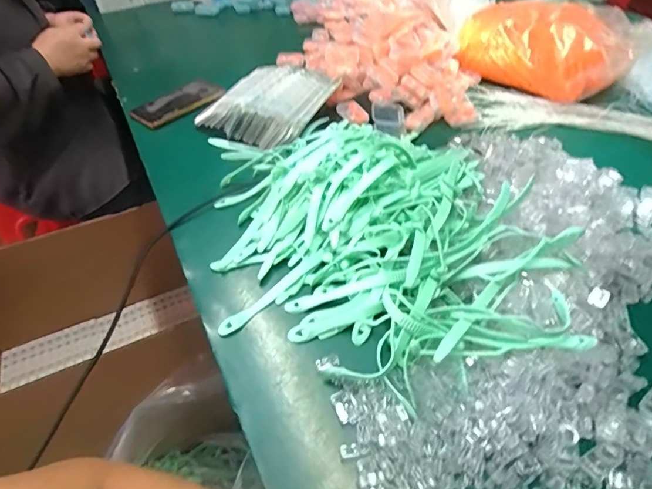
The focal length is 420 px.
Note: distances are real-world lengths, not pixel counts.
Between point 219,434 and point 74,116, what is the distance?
76.6 centimetres

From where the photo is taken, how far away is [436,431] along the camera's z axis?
36.9cm

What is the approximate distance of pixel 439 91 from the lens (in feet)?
2.398

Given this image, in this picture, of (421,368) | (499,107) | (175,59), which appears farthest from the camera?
(175,59)

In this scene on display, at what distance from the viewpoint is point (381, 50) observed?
30.20 inches

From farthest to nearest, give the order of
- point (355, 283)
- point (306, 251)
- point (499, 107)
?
point (499, 107) > point (306, 251) > point (355, 283)

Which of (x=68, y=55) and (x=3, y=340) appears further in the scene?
(x=3, y=340)

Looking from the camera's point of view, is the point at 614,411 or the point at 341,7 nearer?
the point at 614,411

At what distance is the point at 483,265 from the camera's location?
1.548ft

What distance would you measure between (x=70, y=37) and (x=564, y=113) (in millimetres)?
899

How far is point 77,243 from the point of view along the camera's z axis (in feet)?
2.996

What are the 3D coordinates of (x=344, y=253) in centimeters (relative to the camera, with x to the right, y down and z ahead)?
(2.2, 1.1, 49.6)

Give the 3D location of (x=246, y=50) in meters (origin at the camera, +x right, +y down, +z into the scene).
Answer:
(-0.227, -0.549, 1.192)

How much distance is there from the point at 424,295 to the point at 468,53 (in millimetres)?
567

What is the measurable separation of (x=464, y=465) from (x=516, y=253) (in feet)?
0.780

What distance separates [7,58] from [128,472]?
0.808m

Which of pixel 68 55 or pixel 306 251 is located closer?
pixel 306 251

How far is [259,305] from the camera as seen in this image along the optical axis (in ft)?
1.541

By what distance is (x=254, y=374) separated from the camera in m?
0.414

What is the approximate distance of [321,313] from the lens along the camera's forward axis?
17.88 inches

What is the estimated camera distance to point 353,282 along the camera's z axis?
0.465 m

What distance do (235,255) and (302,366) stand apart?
0.166 metres

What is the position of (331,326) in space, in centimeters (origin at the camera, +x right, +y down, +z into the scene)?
(0.6, 8.6, 44.4)
